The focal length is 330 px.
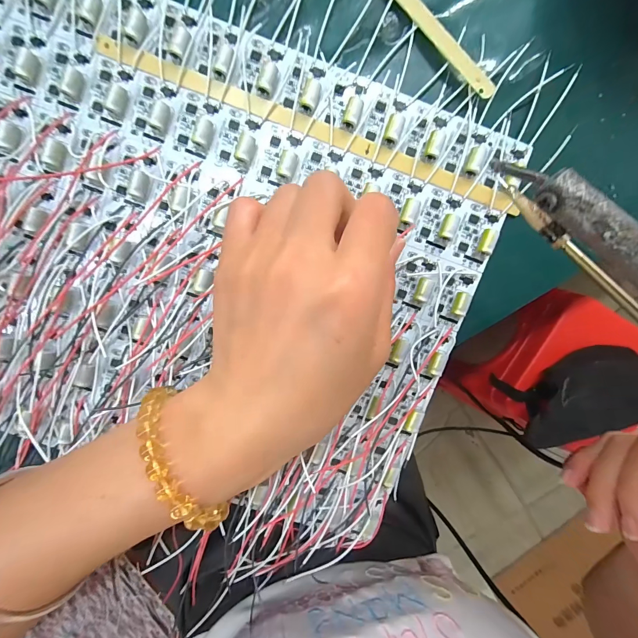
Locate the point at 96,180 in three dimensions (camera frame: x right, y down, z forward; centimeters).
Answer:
(-11.5, -7.1, 16.9)

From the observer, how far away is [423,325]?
183mm

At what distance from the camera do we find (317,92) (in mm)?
162

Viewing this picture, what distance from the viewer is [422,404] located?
188 millimetres

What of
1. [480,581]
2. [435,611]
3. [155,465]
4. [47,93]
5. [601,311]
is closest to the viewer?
[155,465]

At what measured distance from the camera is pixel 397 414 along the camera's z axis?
19.0cm

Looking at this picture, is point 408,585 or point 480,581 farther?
point 480,581

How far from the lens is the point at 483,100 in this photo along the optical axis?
165 mm

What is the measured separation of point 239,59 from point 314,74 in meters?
0.04

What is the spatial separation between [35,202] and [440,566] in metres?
0.35

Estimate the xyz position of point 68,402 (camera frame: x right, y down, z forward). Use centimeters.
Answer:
(-13.7, 4.6, 17.9)

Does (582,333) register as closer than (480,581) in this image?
Yes

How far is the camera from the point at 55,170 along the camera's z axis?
0.544 feet

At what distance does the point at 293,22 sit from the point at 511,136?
12.7cm

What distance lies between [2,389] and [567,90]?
0.34 m

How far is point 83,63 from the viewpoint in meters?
0.16

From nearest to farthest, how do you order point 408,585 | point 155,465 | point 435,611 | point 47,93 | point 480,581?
1. point 155,465
2. point 47,93
3. point 435,611
4. point 408,585
5. point 480,581

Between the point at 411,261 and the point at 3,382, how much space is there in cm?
22.9

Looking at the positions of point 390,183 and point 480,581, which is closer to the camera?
point 390,183

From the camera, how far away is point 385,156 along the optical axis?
171mm

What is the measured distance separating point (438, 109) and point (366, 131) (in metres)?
0.04

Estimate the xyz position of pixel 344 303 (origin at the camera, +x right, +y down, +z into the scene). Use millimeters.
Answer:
(8, -5, 106)

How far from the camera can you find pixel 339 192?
131 mm
